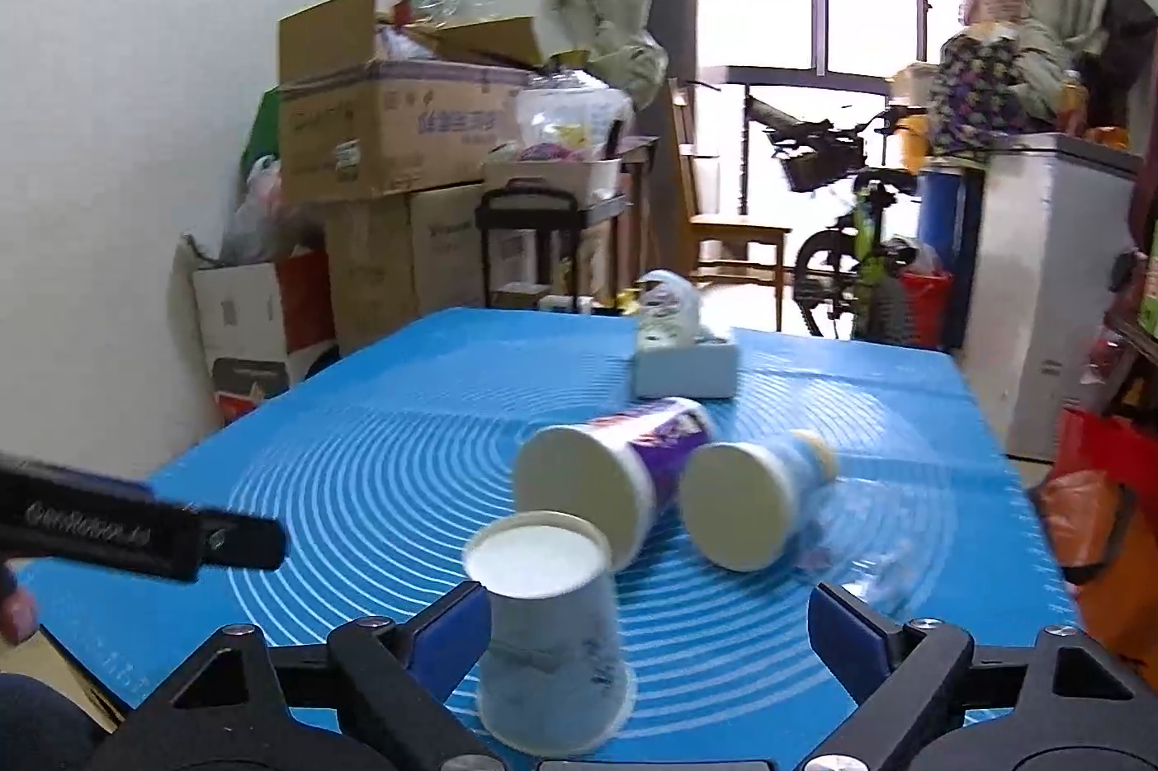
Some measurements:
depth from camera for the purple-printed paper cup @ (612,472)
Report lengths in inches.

11.5 inches, roughly.

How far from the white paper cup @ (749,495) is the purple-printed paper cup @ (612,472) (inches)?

Approximately 2.8 inches.

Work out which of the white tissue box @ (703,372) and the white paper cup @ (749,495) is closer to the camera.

The closer one is the white paper cup.

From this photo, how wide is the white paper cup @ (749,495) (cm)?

My estimate is 7.4 centimeters.

